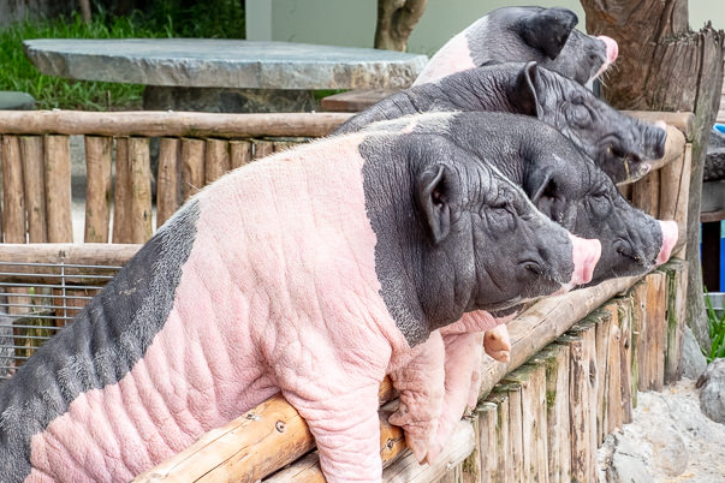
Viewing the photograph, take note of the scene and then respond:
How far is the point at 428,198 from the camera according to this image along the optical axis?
2.27 meters

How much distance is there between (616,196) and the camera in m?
2.53

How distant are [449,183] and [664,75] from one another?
8.45ft

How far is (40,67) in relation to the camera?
7857mm

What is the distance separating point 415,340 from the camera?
2389 mm

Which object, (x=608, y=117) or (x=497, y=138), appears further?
(x=608, y=117)

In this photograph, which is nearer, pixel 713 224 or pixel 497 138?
pixel 497 138

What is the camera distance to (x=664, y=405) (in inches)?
180

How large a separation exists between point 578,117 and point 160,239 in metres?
1.00

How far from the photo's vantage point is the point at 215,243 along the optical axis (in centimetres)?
239

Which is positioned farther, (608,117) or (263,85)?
(263,85)

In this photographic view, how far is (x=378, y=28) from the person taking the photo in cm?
953

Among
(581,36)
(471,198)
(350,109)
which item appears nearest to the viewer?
(471,198)

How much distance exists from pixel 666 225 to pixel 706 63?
89.8 inches

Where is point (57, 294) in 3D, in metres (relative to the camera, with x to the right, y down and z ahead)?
(-0.87, 0.15, 3.90)

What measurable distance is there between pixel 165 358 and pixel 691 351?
3041mm

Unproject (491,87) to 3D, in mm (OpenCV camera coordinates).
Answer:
(287, -344, 2999)

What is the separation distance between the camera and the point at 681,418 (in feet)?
14.9

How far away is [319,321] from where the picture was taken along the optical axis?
231 centimetres

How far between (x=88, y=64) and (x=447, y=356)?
5242mm

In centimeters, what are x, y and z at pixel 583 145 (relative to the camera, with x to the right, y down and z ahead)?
(45, -19, 272)

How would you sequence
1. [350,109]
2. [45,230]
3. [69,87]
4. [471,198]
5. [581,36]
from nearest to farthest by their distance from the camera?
[471,198]
[581,36]
[45,230]
[350,109]
[69,87]

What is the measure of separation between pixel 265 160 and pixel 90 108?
282 inches
